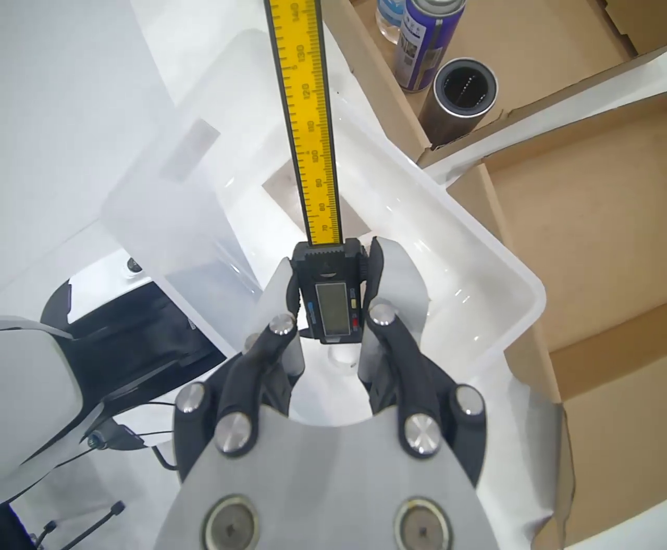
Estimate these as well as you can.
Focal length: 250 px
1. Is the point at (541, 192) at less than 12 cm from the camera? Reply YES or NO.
NO
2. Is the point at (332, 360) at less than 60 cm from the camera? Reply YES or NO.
YES
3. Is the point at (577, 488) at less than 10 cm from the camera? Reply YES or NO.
NO
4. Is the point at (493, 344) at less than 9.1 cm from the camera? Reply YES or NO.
NO
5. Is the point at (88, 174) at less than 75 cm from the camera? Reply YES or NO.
NO
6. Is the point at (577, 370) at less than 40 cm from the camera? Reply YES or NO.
YES
